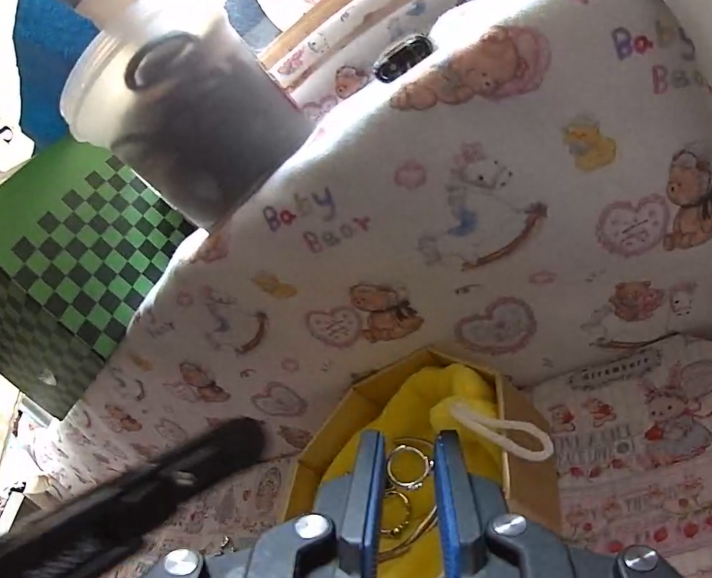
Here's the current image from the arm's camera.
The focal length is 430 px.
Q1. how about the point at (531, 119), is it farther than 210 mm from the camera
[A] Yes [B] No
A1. B

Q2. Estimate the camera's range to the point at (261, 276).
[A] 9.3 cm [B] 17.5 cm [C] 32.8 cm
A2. B

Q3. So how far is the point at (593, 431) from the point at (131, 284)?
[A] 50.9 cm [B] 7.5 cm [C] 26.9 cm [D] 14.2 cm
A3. C

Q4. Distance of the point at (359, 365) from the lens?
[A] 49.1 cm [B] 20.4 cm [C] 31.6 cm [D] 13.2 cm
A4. B

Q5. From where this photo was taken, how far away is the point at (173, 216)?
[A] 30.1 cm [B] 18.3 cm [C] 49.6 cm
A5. A

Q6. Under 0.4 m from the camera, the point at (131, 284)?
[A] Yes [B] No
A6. A

